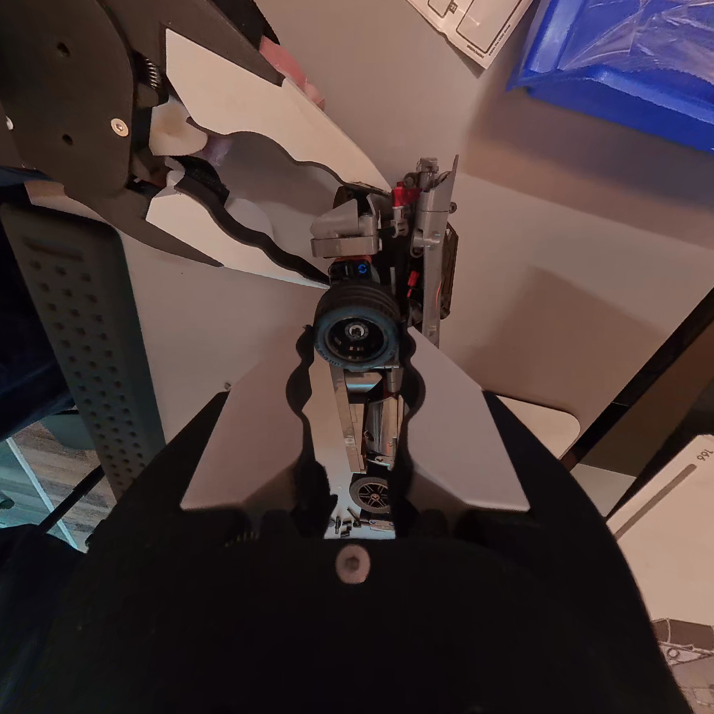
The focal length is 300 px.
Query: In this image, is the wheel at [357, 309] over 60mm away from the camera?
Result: yes
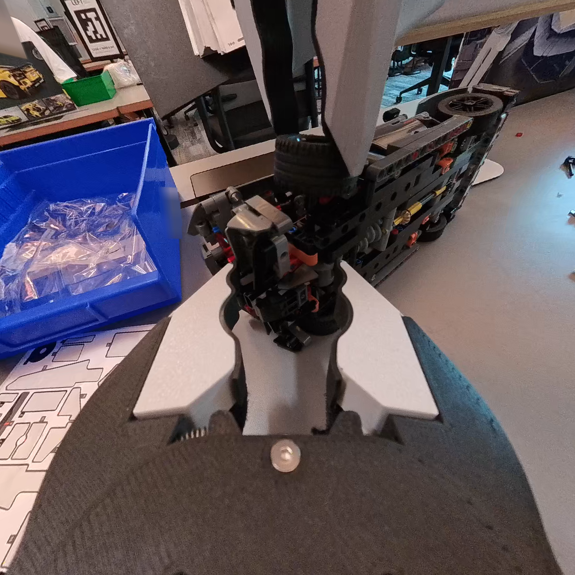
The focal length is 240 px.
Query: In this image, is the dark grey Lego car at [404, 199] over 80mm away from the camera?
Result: yes
